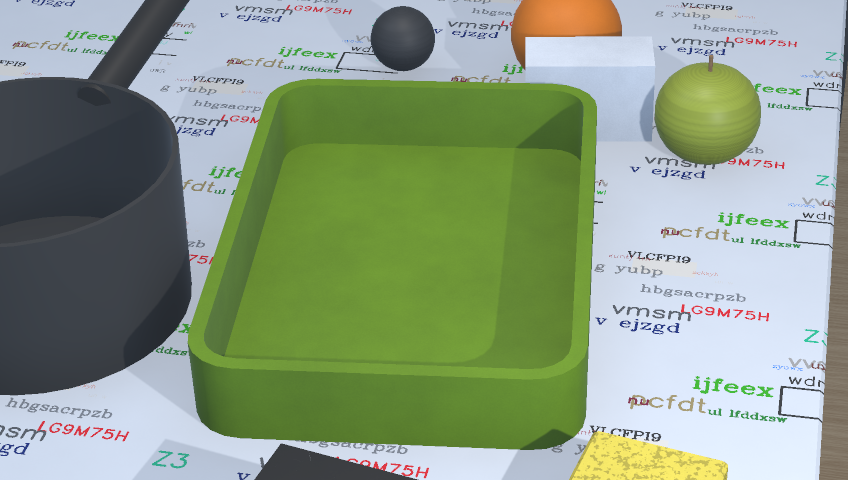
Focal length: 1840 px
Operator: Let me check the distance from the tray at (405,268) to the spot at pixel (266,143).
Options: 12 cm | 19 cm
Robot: 12 cm
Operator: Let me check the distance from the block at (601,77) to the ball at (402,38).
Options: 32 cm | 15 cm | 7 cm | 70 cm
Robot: 15 cm
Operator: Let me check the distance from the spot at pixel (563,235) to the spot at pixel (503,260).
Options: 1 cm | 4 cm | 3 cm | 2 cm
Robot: 4 cm
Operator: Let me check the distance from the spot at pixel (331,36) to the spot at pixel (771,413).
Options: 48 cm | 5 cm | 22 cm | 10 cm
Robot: 48 cm
